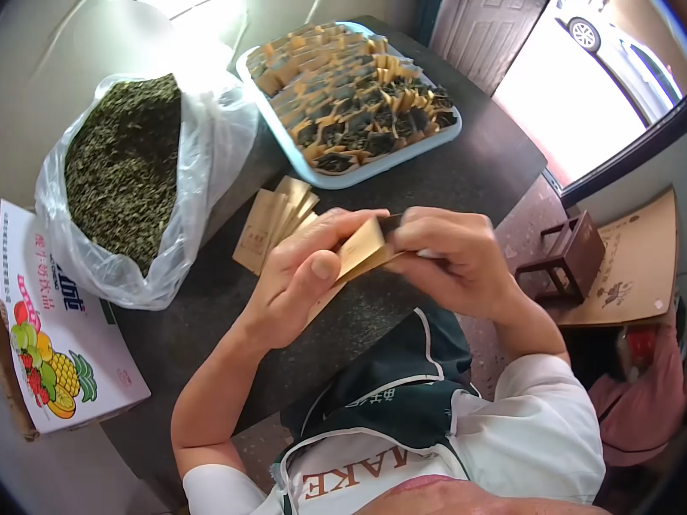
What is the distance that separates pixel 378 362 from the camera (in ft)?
1.364

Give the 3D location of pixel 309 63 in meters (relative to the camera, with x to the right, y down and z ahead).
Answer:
(-0.049, -0.293, 0.317)

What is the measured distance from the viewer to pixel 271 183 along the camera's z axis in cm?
37.5

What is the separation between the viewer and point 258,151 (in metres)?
0.317

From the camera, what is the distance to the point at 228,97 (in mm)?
250

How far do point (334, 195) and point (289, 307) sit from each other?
10.06 inches

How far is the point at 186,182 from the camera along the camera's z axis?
23.1 cm

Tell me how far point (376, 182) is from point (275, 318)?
11.16 inches

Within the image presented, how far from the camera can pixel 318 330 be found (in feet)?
1.139

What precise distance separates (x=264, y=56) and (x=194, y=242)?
0.321m

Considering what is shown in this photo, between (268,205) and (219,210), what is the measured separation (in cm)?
8.0

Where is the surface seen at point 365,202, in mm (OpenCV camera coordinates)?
(32, -80, 382)

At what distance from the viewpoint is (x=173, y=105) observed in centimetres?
26.2

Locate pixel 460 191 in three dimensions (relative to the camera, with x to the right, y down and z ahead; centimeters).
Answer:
(19.3, -10.5, 39.2)

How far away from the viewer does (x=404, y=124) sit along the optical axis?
0.948 feet

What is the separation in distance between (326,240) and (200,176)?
16.0 cm

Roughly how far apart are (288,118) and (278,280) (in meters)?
0.226

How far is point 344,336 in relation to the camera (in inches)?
13.61
